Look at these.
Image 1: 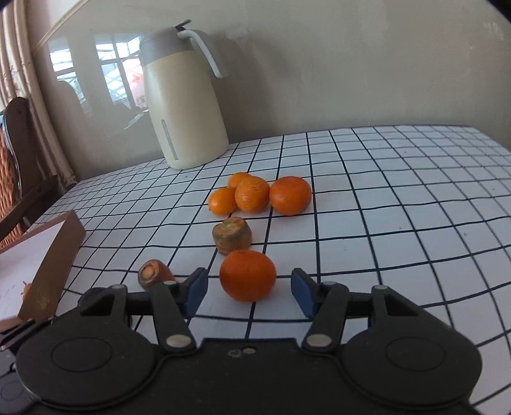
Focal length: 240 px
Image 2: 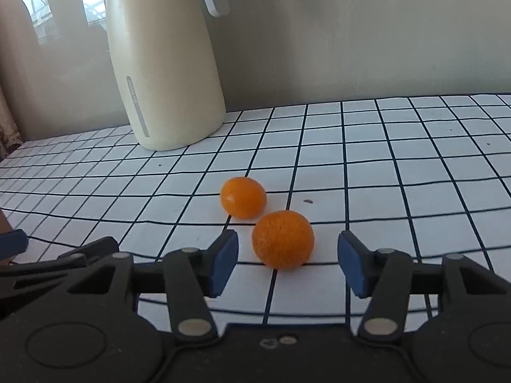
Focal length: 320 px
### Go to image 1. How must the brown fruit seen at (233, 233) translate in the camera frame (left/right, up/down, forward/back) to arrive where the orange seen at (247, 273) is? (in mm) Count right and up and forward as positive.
(13, -22, -51)

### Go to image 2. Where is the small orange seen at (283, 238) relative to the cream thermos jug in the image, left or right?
right

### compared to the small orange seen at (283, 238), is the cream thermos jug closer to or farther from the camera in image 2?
farther

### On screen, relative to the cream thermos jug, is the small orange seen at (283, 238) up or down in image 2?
down

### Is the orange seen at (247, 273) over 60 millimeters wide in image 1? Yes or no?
no

